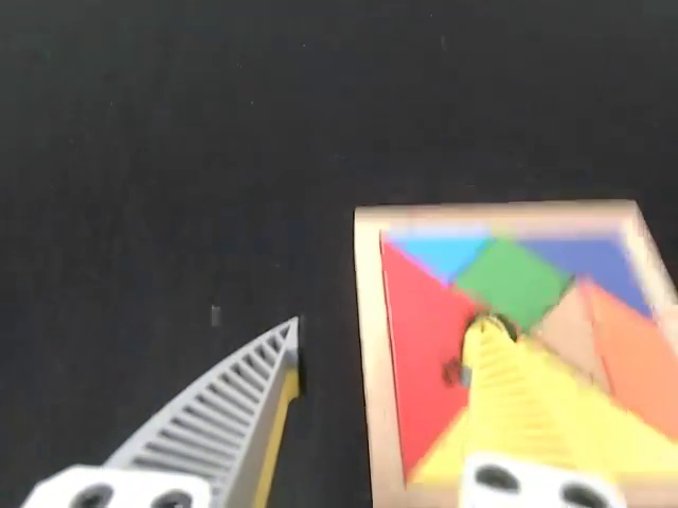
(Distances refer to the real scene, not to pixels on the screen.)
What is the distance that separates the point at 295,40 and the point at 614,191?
17.9 centimetres

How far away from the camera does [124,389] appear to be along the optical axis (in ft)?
0.566

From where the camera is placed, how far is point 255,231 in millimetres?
205

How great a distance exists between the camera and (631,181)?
21.0 cm

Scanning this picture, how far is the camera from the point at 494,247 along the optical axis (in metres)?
0.193

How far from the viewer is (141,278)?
0.195 metres

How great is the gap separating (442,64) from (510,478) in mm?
226

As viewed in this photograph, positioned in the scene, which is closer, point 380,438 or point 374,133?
point 380,438

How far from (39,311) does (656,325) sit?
23.1 centimetres

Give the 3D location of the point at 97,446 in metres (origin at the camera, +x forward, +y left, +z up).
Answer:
(0.163, 0.077, -0.067)

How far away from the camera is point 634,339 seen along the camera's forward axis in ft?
0.563

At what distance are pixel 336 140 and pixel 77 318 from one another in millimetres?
135

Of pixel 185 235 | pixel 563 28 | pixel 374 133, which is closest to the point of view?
pixel 185 235

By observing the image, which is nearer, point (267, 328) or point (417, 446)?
point (417, 446)

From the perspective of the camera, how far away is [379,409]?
162 millimetres

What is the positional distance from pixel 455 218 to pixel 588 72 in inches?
4.68

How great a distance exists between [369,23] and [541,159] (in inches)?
4.95

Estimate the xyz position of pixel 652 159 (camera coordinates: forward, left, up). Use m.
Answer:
(0.216, -0.145, 0.040)

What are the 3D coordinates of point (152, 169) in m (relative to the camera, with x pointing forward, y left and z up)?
(0.224, 0.082, 0.036)

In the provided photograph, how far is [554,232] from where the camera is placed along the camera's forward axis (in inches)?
7.77

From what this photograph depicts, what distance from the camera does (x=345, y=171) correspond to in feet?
0.722

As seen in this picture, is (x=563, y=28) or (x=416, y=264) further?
(x=563, y=28)

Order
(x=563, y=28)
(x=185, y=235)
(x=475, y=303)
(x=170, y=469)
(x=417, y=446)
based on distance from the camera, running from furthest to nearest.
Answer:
(x=563, y=28)
(x=185, y=235)
(x=475, y=303)
(x=417, y=446)
(x=170, y=469)
